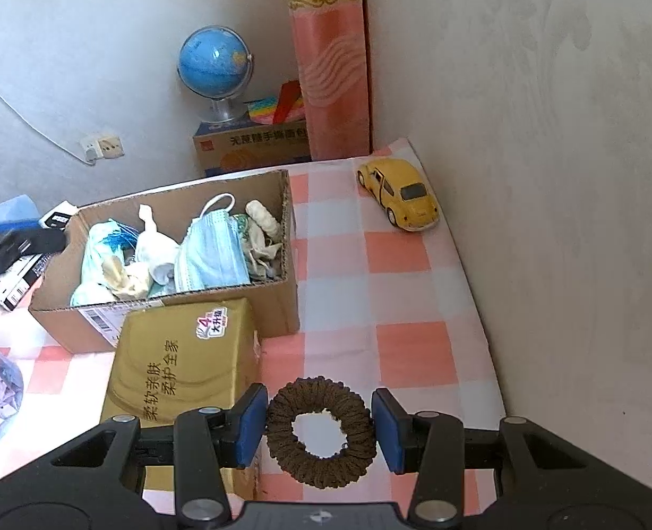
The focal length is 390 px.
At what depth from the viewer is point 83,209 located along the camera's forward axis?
1.165 feet

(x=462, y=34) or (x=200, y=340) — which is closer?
(x=200, y=340)

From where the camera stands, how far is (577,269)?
0.166m

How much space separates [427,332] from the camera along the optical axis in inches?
11.69

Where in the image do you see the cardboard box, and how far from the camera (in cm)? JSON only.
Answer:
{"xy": [276, 306], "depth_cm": 28.0}

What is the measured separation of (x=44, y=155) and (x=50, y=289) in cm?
132.9

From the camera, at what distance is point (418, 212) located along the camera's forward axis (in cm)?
37.0

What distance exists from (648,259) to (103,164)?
156.9 cm

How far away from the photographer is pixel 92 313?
0.267 metres

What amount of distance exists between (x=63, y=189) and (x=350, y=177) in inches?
55.93

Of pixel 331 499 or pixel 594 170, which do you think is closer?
pixel 594 170

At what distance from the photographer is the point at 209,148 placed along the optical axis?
1052 mm

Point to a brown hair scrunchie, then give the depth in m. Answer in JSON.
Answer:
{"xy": [319, 433], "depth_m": 0.247}

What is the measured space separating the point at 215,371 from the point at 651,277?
0.740 ft

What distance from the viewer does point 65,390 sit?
28.8cm

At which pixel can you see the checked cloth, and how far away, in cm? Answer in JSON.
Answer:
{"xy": [413, 359], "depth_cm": 28.2}

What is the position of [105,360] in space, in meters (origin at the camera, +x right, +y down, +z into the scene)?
(-0.195, 0.081, 0.305)

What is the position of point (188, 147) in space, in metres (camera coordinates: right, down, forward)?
(-0.475, -0.419, 1.293)

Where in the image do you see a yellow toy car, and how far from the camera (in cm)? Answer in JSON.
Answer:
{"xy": [400, 193], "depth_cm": 37.2}

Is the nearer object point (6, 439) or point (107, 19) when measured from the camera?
point (6, 439)

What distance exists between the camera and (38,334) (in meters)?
0.340
